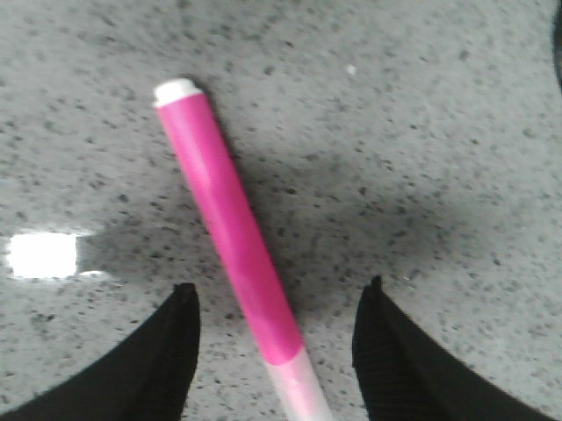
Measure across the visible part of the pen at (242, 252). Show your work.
True size: about 1.5 cm
Edge pixels: (222, 261), (265, 244)
Size in the image = sqrt((265 - 222)^2 + (261 - 244)^2) = 46 px
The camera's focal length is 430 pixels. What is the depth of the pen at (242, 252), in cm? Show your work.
Depth = focal length * true size / size in the image = 430 * 1.5 / 46 = 14.0 cm
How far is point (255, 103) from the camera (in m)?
0.146
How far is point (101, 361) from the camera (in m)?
0.074
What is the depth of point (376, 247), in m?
0.159
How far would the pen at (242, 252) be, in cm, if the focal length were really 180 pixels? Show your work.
Depth = focal length * true size / size in the image = 180 * 1.5 / 46 = 5.9 cm
